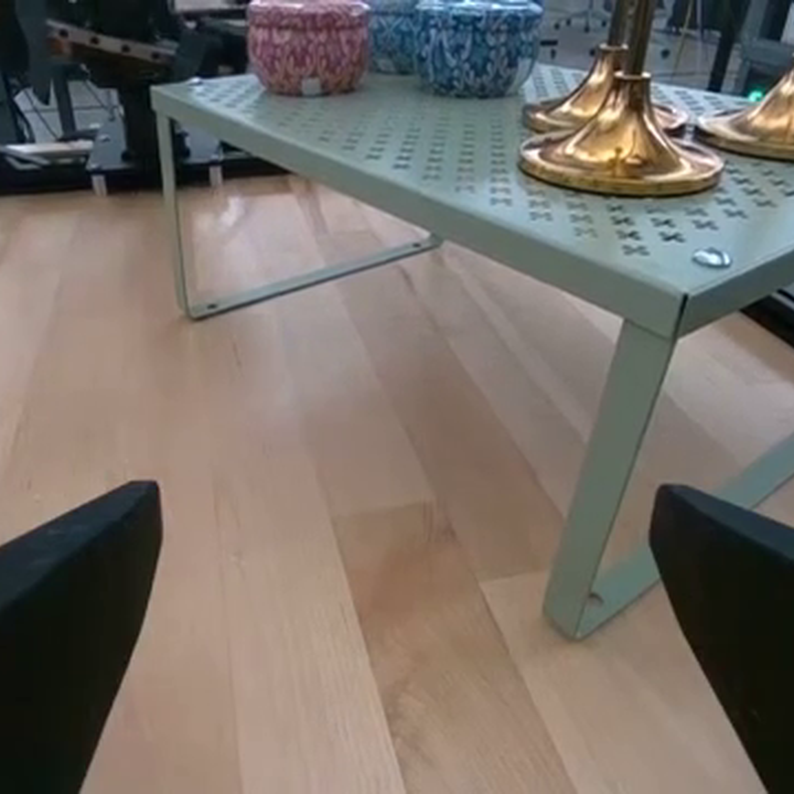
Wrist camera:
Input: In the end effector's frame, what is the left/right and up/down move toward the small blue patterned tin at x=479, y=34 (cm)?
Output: 5.2 centimeters to the right, 9.9 centimeters up
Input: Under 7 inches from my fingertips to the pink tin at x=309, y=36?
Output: Nope
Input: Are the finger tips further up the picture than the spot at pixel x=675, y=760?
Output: Yep
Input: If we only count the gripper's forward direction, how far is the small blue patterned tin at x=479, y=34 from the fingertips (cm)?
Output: Approximately 28.8 centimeters
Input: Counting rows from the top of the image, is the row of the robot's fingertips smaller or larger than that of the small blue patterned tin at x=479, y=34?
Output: Larger
